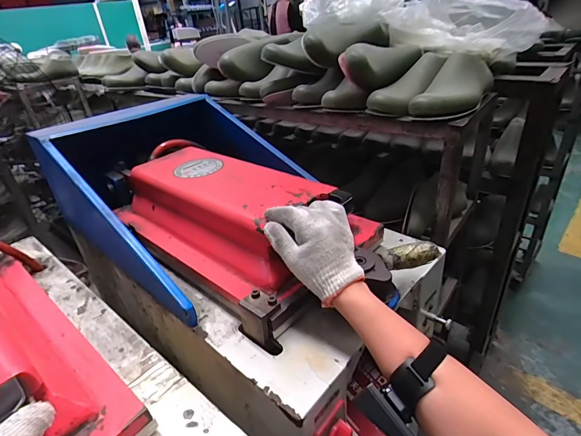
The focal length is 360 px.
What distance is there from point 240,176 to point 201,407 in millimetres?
380

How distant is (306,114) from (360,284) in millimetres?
451

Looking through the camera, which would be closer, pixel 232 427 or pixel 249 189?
pixel 232 427

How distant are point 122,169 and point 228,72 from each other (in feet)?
1.142

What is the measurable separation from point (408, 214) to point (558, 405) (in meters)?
1.091

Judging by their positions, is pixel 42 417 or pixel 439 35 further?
pixel 439 35

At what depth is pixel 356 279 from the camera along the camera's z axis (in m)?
0.450

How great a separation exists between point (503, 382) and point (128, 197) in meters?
1.415

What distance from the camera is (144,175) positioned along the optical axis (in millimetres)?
715

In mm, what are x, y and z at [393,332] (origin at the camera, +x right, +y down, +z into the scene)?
(118, 131, 409)

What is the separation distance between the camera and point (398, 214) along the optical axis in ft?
2.385

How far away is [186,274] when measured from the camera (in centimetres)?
61.1

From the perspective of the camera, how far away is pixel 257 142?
845mm

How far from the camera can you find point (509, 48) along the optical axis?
73.0 cm

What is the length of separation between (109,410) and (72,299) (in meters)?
0.306

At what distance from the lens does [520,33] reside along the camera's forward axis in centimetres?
70.2

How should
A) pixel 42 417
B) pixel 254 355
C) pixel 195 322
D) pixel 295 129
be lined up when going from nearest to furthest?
pixel 42 417 < pixel 254 355 < pixel 195 322 < pixel 295 129

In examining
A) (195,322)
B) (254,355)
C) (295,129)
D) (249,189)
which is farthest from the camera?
(295,129)

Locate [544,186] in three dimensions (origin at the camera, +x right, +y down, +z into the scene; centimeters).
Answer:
(111.9, -13.9, 157.2)

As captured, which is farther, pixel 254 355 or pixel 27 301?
pixel 27 301

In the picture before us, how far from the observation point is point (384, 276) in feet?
1.595

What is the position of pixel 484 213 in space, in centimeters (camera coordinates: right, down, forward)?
(53.4, -1.1, 98.2)

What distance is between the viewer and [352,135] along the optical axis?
1.121 meters
